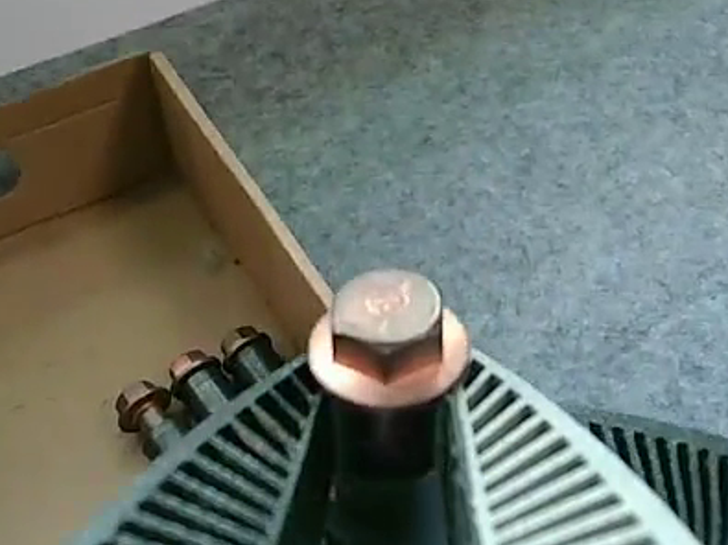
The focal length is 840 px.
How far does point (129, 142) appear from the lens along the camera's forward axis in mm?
352

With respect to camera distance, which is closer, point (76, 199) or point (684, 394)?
point (684, 394)

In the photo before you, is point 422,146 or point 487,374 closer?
point 487,374

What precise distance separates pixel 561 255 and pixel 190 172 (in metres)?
0.16

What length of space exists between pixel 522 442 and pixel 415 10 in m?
0.37

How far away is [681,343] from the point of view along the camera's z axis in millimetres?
321

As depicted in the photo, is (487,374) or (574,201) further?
(574,201)

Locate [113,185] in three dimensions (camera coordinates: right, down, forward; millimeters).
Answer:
(-108, -38, 363)

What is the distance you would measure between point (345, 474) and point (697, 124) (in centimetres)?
32.9

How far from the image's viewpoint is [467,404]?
110mm

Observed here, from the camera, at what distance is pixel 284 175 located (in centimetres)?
36.2

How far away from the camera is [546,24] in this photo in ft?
1.42

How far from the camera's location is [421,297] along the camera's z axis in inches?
4.59

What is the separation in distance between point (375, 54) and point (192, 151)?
5.10 inches

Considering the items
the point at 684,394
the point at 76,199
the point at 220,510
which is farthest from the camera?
the point at 76,199

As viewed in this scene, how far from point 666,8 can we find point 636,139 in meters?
0.11

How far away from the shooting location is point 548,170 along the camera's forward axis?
1.212 ft

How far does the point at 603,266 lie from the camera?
34.1 cm

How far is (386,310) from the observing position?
0.380 ft

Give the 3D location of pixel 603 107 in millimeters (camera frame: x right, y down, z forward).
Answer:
(116, -80, 395)

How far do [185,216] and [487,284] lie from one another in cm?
13.1

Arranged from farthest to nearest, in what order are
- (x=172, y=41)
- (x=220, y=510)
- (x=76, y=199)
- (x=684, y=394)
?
(x=172, y=41)
(x=76, y=199)
(x=684, y=394)
(x=220, y=510)

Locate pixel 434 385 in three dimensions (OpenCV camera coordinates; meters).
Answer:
(0.009, 0.015, 0.113)
